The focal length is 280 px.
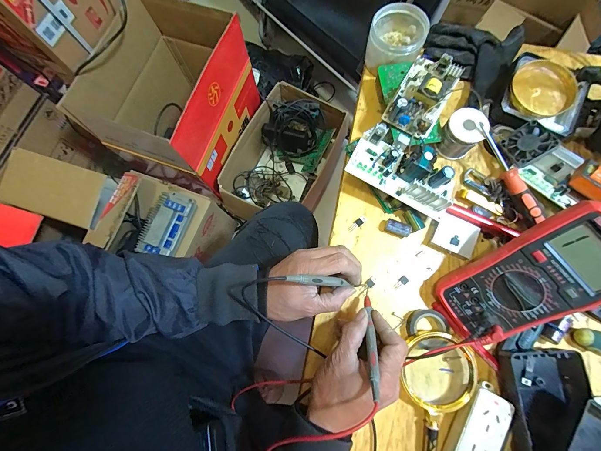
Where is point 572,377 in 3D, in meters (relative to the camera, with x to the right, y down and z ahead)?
(0.320, 0.179, 0.331)

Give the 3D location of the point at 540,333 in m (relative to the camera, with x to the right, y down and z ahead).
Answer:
(0.300, 0.136, 0.351)

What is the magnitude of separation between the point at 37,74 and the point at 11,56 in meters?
0.054

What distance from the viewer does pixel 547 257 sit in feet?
0.951

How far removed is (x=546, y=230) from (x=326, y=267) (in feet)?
0.750

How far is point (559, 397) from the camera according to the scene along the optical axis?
0.328 meters

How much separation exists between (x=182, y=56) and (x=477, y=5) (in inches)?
39.03

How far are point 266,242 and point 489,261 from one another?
0.295 meters

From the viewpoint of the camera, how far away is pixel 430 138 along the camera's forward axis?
0.399 m

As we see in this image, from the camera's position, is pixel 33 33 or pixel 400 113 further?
pixel 33 33

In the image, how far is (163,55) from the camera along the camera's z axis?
834mm

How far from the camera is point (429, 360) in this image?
0.359m

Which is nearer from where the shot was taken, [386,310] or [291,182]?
[386,310]

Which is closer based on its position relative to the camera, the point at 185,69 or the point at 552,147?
the point at 552,147

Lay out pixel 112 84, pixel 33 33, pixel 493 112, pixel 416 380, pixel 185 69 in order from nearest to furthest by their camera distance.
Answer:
pixel 416 380 < pixel 493 112 < pixel 33 33 < pixel 112 84 < pixel 185 69

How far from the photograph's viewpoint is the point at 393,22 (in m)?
0.451

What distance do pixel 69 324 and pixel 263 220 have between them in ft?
0.873

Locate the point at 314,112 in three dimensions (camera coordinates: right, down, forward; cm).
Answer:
(4.4, -35.3, 87.7)

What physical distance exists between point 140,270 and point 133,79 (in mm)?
722

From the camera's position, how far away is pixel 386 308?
1.234 feet

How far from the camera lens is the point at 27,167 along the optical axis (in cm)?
70.6

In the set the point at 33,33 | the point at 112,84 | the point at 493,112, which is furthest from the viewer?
the point at 112,84

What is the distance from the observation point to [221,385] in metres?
0.426
